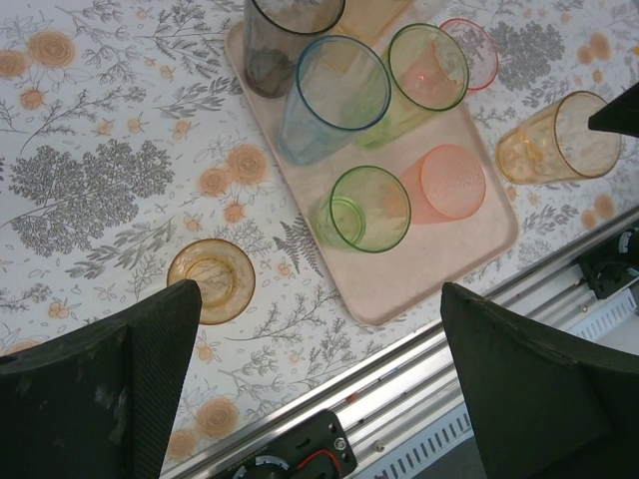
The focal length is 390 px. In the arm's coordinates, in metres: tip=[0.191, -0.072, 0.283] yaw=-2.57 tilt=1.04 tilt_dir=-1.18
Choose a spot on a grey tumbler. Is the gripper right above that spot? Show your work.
Grey tumbler: pixel (281, 51)
Going straight down, the gripper lands at: (255, 293)
Error right in the image ≈ 0.013 m
Error up in the image ≈ 0.210 m
Image right, in the arm's axes = (cos(yaw), sin(yaw)) = (cos(-2.57), sin(-2.57)) = (-0.841, -0.541)
Image up, in the arm's axes = (-sin(yaw), cos(yaw)) = (0.541, -0.841)
Move = error right × image right + error up × image up = 0.013 × (-0.841, -0.541) + 0.210 × (0.541, -0.841) = (0.103, -0.184) m
Target = tip + move = (0.191, -0.072) + (0.103, -0.184) = (0.294, -0.256) m
Distance to move = √(0.103² + (-0.184)²) = 0.211 m
Lined up (within 0.02 m)? 0.211 ≥ 0.02, so no
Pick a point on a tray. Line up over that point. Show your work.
Tray: pixel (419, 270)
Going straight down, the gripper lands at: (255, 293)
Error right in the image ≈ 0.207 m
Error up in the image ≈ 0.028 m
Image right, in the arm's axes = (cos(yaw), sin(yaw)) = (cos(-2.57), sin(-2.57)) = (-0.841, -0.541)
Image up, in the arm's axes = (-sin(yaw), cos(yaw)) = (0.541, -0.841)
Move = error right × image right + error up × image up = 0.207 × (-0.841, -0.541) + 0.028 × (0.541, -0.841) = (-0.159, -0.136) m
Target = tip + move = (0.191, -0.072) + (-0.159, -0.136) = (0.032, -0.208) m
Distance to move = √((-0.159)² + (-0.136)²) = 0.209 m
Lined up before the move (within 0.02 m)? 0.209 ≥ 0.02, so no
